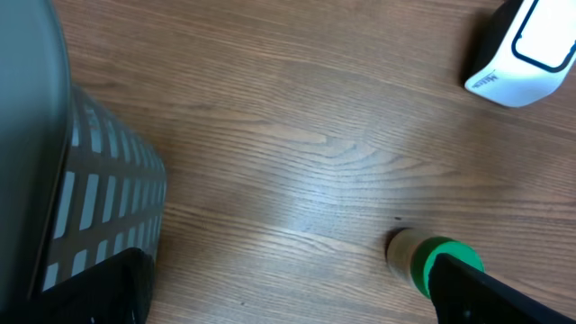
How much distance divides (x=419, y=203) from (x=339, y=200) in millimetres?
106

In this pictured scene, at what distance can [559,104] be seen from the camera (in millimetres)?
410

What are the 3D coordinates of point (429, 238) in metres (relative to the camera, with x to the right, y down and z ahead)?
(0.151, 0.080, 0.312)

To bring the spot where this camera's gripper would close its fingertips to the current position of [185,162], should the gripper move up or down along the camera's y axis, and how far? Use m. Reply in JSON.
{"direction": "up", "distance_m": 0.035}

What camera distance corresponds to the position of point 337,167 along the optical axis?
0.367 meters

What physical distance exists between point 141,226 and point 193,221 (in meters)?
0.098

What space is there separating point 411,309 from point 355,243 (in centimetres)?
11.0

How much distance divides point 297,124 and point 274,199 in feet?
0.317

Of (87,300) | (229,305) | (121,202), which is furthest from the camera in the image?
(229,305)

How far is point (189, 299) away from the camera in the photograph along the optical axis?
33.6 cm

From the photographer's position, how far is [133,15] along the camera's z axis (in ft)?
1.164

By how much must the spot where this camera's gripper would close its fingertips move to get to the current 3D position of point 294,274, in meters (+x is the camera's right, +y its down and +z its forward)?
(0.008, 0.099, 0.256)

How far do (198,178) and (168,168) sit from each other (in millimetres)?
36

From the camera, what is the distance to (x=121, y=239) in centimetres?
19.4

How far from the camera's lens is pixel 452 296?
83mm

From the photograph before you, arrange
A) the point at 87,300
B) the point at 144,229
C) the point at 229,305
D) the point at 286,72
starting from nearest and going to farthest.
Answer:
the point at 87,300
the point at 144,229
the point at 229,305
the point at 286,72

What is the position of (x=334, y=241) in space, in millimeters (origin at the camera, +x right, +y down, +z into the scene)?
(56, 96, 359)

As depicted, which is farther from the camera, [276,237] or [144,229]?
[276,237]

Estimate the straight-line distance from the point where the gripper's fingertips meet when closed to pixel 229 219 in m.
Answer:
0.264

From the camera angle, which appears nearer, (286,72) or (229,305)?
(229,305)

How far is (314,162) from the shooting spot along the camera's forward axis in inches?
14.35

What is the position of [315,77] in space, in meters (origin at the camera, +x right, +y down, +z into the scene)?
(0.034, -0.109, 0.374)

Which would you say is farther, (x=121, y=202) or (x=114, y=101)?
(x=114, y=101)

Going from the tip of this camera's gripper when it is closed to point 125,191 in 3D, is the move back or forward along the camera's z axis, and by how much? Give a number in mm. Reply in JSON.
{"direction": "forward", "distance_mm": 101}

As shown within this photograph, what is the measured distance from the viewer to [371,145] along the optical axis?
374 mm

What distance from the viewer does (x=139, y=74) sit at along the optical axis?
35.0 centimetres

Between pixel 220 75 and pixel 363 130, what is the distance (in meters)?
0.193
